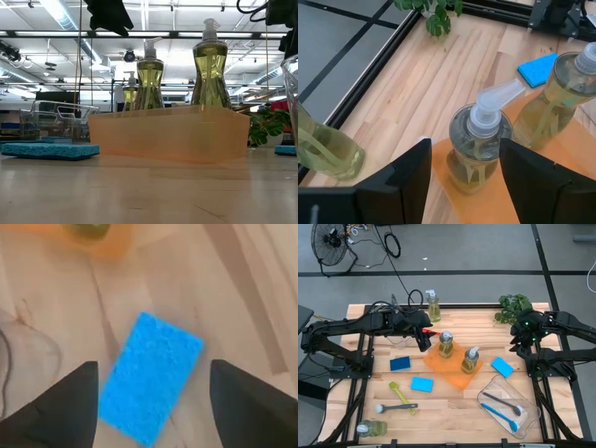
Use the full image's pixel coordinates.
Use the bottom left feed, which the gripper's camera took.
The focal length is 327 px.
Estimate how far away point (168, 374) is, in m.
0.285
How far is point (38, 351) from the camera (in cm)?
32.9
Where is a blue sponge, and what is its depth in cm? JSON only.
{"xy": [151, 377], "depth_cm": 28.8}
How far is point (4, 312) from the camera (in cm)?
34.2
